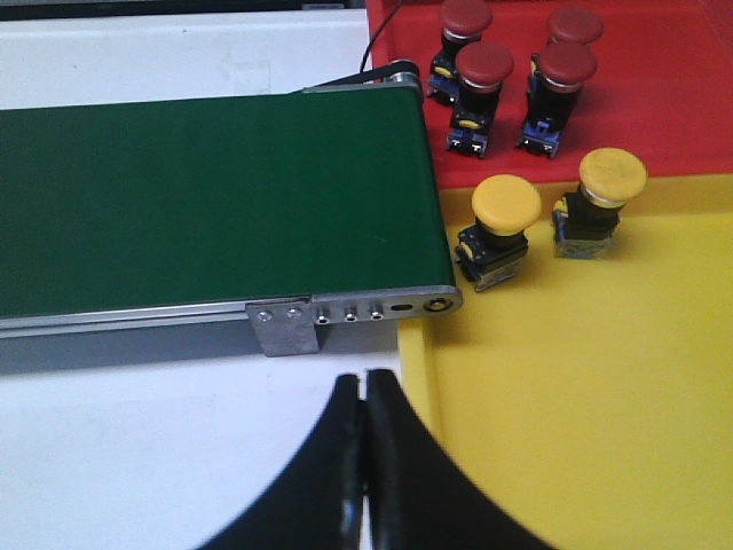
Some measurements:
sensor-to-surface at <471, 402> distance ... 331mm
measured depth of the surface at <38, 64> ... 487mm
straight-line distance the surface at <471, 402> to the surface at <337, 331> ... 93mm
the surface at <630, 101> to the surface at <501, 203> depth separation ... 148mm
